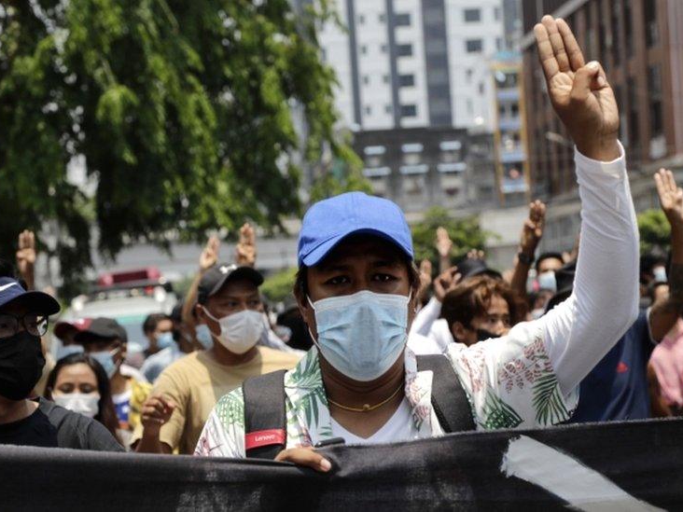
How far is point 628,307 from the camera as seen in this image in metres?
2.76

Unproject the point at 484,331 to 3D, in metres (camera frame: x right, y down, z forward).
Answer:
(0.56, 0.30, 5.68)

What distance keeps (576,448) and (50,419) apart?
1.61 m

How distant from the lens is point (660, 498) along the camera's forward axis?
299 centimetres

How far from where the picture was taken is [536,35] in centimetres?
278

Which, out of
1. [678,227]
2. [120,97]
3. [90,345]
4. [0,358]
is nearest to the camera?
[0,358]

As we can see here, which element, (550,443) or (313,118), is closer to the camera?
(550,443)

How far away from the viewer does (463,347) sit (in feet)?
10.1

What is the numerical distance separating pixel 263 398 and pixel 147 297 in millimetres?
18026

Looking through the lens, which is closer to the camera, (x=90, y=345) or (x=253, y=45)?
(x=90, y=345)

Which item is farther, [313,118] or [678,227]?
[313,118]

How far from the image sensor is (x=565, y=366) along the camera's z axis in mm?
2869

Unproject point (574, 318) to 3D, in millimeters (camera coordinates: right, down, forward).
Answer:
(451, 121, 2816)

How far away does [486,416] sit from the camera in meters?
2.96

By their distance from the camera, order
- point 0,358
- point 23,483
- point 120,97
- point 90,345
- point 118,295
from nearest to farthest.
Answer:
1. point 23,483
2. point 0,358
3. point 90,345
4. point 120,97
5. point 118,295

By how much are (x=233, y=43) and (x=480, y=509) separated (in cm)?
1604

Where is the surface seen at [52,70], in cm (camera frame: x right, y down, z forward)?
(-335, -216, 1701)

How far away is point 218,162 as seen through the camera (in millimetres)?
18018

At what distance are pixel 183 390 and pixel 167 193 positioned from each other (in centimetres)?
1172

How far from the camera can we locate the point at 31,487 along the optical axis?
2.84 meters

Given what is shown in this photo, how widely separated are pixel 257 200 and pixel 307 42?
2.47 m

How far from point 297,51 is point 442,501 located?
16.6 meters

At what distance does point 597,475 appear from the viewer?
2.99m
